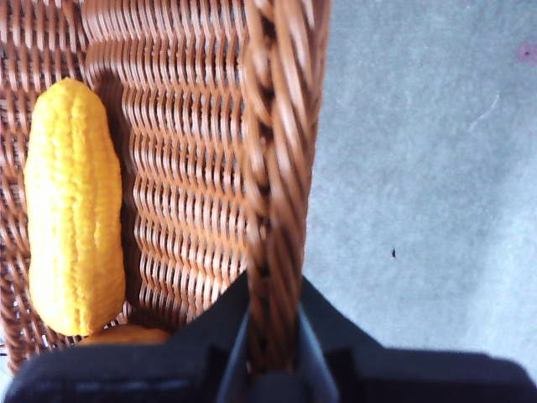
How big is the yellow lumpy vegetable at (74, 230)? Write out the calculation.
True size ≈ 11.9 cm
Opposite edges: (68, 79), (79, 334)
Size in pixels = √((79 − 68)² + (334 − 79)²) = 255 px
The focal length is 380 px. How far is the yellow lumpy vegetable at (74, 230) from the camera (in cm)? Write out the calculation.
Depth = focal length × true size ÷ size in pixels = 380 × 11.9 ÷ 255 = 17.7 cm
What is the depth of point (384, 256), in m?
0.26
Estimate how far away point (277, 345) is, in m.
0.10
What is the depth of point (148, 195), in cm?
18.2
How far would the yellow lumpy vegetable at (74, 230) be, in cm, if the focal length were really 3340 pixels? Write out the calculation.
Depth = focal length × true size ÷ size in pixels = 3340 × 11.9 ÷ 255 = 155.9 cm
